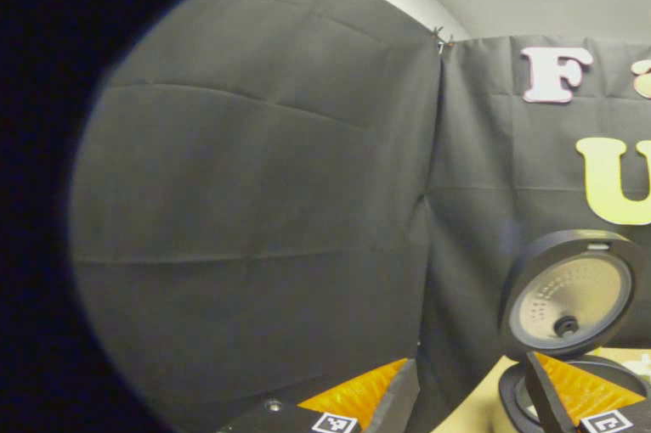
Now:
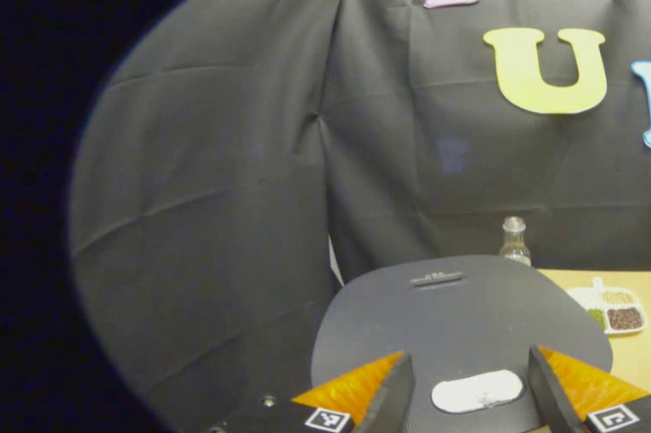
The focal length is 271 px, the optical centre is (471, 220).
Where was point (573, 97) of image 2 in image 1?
[644, 210]
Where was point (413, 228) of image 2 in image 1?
[498, 308]
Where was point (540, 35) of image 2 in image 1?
[622, 147]
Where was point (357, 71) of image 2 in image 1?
[464, 161]
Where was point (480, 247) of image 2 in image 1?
hidden
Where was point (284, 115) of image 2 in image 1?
[396, 191]
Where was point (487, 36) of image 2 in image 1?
[579, 145]
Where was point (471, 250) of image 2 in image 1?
hidden
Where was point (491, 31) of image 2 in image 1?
[583, 139]
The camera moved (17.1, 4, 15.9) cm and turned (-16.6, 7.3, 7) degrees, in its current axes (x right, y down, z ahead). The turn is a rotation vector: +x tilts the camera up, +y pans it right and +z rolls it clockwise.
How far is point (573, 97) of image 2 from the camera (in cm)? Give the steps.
Match in image 1: (644, 210)
Lens distortion: too large to triangulate
Depth by eye ~ 60.1 cm
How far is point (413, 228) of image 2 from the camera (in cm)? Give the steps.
Match in image 1: (498, 308)
Lens distortion: too large to triangulate
Depth by eye ~ 78.3 cm
